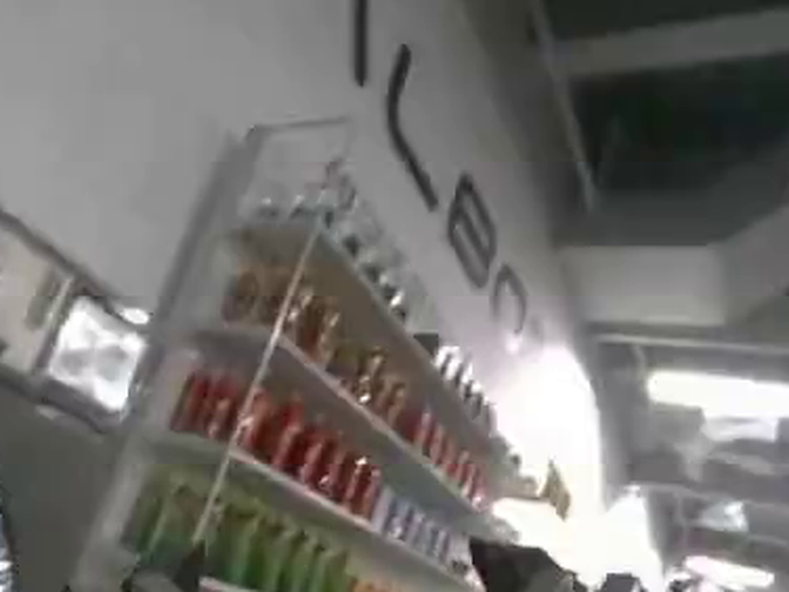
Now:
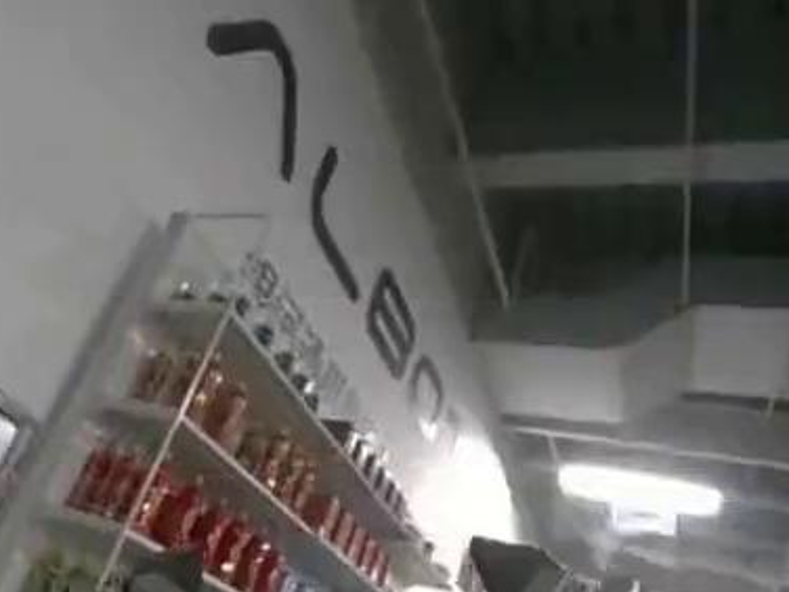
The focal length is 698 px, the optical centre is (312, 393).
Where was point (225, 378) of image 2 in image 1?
[315, 295]
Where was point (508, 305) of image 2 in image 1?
[594, 204]
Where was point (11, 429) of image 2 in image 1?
[138, 344]
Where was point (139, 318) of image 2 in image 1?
[226, 237]
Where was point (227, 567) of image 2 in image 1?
[326, 482]
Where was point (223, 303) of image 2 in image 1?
[309, 217]
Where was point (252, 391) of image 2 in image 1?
[343, 306]
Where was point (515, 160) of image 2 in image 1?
[604, 42]
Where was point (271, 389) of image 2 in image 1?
[360, 304]
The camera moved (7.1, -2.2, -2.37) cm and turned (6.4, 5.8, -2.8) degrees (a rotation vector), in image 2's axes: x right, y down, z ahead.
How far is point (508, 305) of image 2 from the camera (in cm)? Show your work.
Same point in image 1: (594, 204)
Lens distortion: small
Corrected for the turn = (594, 204) rotated by (-6.4, -5.8, 2.8) degrees = (516, 302)
Disparity in x = 516 - 508 = 8 px, too small to triangulate
Estimated depth ≈ 539.0 cm
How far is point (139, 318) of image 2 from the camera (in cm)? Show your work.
Same point in image 1: (226, 237)
Lens distortion: small
Corrected for the turn = (226, 237) rotated by (-6.4, -5.8, 2.8) degrees = (161, 310)
Disparity in x = 161 - 139 = 22 px
Pixels from centre = 161 - 312 = -151 px
Depth = (focal length · move right - pixels from centre · move ahead) / disparity = (698 · 7.1 - (-151) · (-2.37)) / 22 = (4955.8 - 357.87) / 22 = 4597.93 / 22 = 209.0 cm
